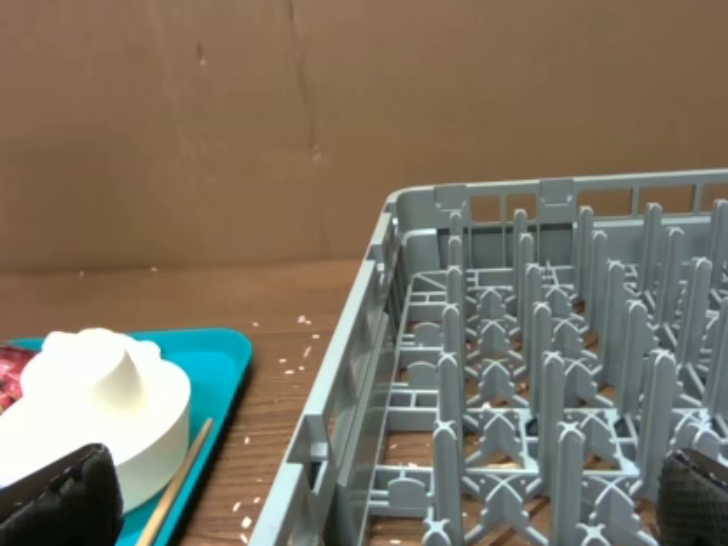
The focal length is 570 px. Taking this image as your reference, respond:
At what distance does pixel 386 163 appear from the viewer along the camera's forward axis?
594 millimetres

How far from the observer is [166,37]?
56.8 centimetres

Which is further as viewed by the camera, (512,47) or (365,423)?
(512,47)

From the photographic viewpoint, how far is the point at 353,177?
0.605 metres

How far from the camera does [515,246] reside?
0.482 m

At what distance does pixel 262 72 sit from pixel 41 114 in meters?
0.255

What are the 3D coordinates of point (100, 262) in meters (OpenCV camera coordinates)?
(-0.318, -0.013, 0.696)

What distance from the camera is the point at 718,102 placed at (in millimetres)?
525

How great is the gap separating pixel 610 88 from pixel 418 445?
39.2 centimetres

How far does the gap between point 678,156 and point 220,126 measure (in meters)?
0.469

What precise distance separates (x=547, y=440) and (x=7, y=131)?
2.123 ft

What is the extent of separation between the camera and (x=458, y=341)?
0.350 m

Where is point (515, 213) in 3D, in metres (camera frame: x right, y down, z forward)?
(0.131, -0.051, 0.482)

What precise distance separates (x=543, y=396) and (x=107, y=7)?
1.800 ft

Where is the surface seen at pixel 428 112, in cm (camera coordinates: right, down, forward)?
(6.5, -16.1, 56.6)

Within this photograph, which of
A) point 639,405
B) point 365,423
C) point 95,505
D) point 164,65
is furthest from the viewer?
point 164,65

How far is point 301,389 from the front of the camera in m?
0.437

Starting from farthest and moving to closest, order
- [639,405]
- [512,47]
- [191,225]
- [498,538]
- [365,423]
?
[191,225] > [512,47] > [639,405] > [365,423] > [498,538]

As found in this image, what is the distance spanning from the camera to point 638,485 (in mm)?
296

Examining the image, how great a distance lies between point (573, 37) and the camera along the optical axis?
0.518 metres

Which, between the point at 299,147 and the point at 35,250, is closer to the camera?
the point at 299,147

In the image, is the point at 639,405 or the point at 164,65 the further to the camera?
the point at 164,65

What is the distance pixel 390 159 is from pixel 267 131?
131 millimetres
